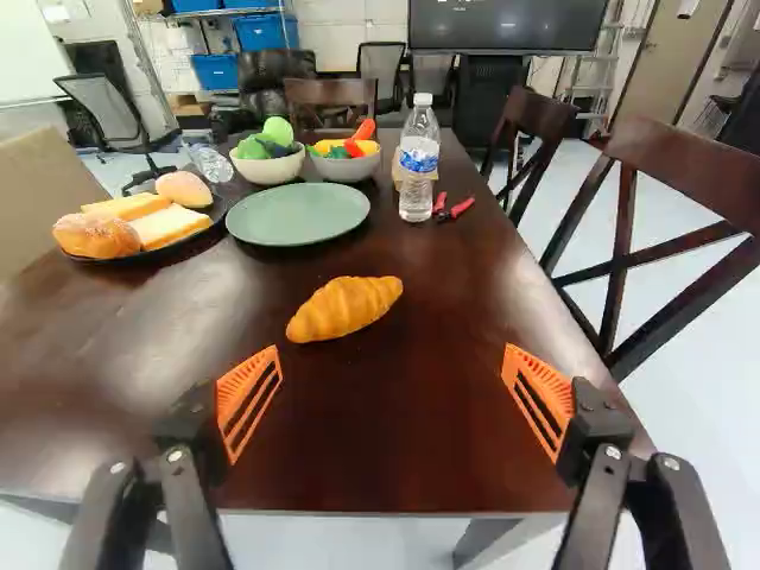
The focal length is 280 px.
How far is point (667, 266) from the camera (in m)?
1.60
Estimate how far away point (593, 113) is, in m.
3.47
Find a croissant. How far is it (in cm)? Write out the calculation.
Position in the image: (349, 303)
Opposite edges: (287, 330), (400, 280)
Size in pixels = sqrt((400 - 287)^2 + (330 - 280)^2) = 124 px
Real size ≈ 13.8 cm
Distance = focal length * real size / size in pixels = 280 * 13.8 / 124 = 31.2 cm
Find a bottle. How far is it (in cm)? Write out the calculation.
Position in the image: (420, 135)
Opposite edges: (399, 156), (437, 159)
Size in pixels = sqrt((437 - 399)^2 + (159 - 156)^2) = 38 px
Real size ≈ 6.3 cm
Distance = focal length * real size / size in pixels = 280 * 6.3 / 38 = 46.4 cm
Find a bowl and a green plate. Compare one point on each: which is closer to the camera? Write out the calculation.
Bowl: pixel (267, 171), depth ≈ 60.5 cm
Green plate: pixel (310, 213), depth ≈ 52.8 cm
Comparison: 52.8 < 60.5
Closer to the camera: green plate
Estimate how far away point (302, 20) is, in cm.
284.0
